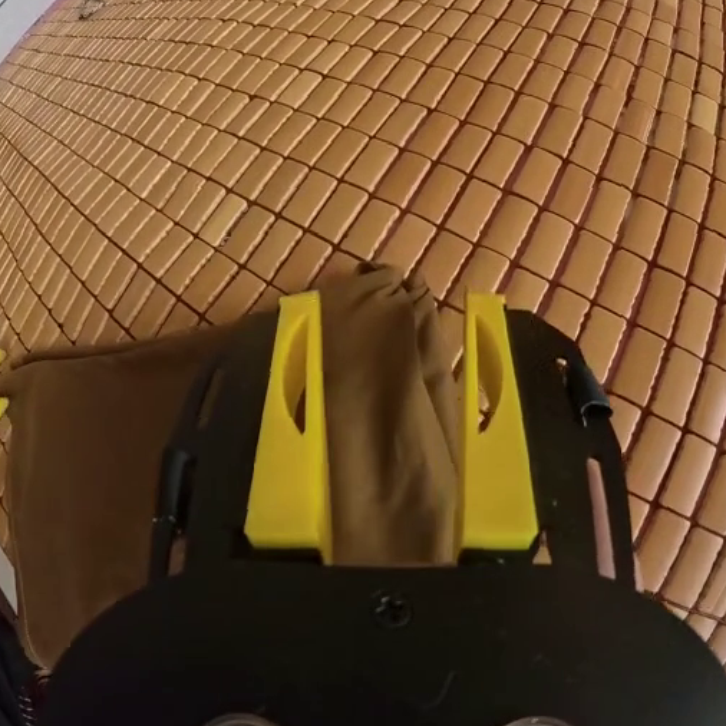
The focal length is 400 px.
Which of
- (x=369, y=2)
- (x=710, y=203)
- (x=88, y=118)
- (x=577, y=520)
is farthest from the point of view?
(x=88, y=118)

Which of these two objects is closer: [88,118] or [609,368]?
[609,368]

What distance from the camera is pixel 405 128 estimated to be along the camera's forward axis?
0.226 metres

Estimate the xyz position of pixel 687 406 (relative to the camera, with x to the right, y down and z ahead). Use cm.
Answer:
(15.8, 2.8, 16.0)

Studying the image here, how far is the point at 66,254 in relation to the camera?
27.2 centimetres

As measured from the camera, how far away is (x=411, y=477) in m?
0.185

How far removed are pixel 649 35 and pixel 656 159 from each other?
5.54 inches

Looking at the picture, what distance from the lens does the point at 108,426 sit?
8.92 inches

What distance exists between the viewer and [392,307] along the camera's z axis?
20.2cm

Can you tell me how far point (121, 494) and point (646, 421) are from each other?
0.944 ft

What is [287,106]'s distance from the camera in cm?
25.1

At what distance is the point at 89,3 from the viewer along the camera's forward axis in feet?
1.448

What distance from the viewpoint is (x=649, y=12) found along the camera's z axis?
0.198m

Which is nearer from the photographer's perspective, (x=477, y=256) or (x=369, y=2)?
(x=477, y=256)

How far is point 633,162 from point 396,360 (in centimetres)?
18.6

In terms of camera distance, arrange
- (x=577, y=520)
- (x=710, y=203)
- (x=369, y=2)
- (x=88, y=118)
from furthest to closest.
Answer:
(x=88, y=118) > (x=369, y=2) > (x=710, y=203) > (x=577, y=520)

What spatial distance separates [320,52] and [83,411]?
320mm

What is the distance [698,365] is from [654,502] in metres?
0.072

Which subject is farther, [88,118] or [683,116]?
[88,118]

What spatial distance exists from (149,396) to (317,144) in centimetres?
19.1

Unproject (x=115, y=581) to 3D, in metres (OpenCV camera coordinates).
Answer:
(-0.150, 0.139, 0.206)

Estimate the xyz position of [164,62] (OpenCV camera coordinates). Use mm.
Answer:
(-210, -292, 306)

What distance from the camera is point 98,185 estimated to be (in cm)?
28.1
